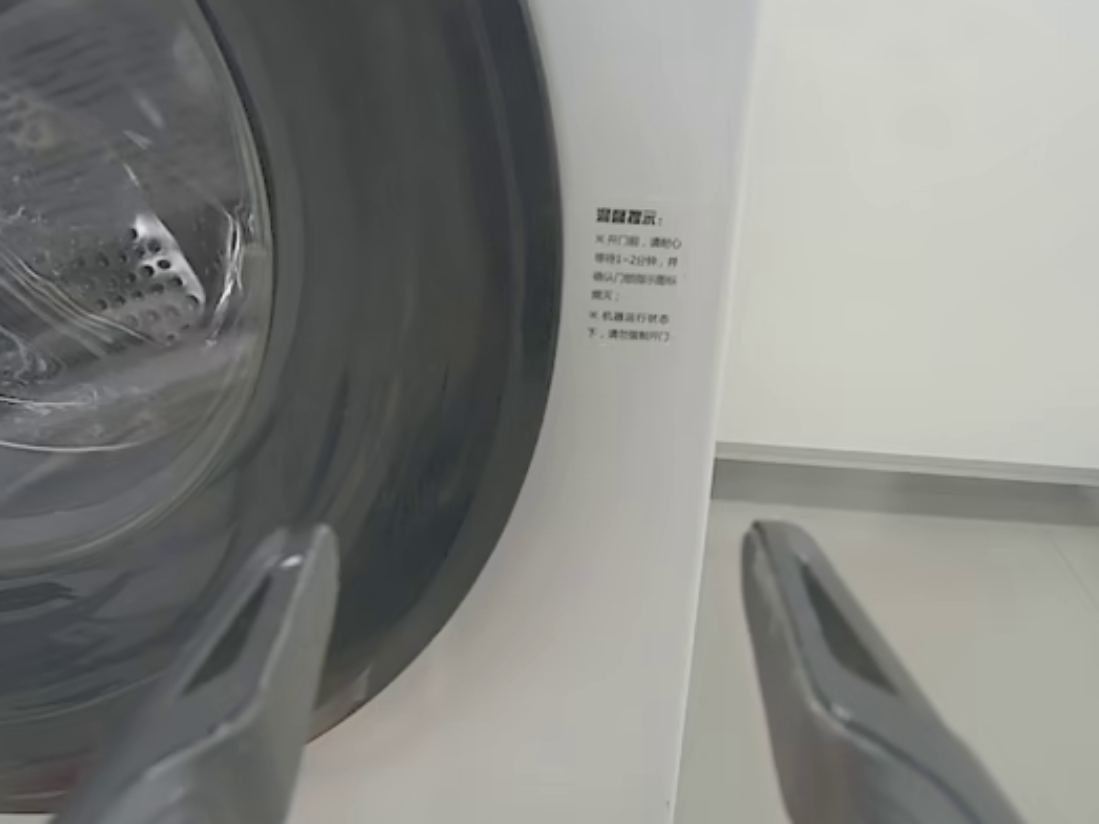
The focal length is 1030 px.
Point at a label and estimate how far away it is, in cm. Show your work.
Position in the image: (634, 246)
Opposite edges: (629, 345), (640, 208)
Span in pixels = √((640 - 629)² + (345 - 208)²) = 137 px
Actual span ≈ 4.9 cm
Depth = focal length × actual span / span in pixels = 1030 × 4.9 / 137 = 36.8 cm
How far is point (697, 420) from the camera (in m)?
0.396
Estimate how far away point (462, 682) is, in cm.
45.7
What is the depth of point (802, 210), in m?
0.930
